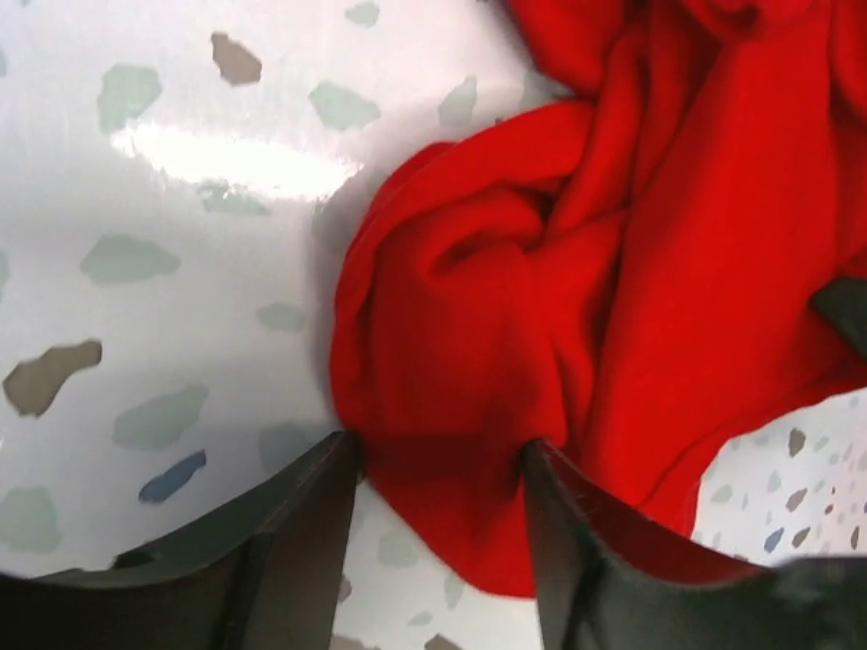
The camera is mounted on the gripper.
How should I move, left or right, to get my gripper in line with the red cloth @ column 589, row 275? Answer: right
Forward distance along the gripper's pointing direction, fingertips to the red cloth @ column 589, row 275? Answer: 3 centimetres
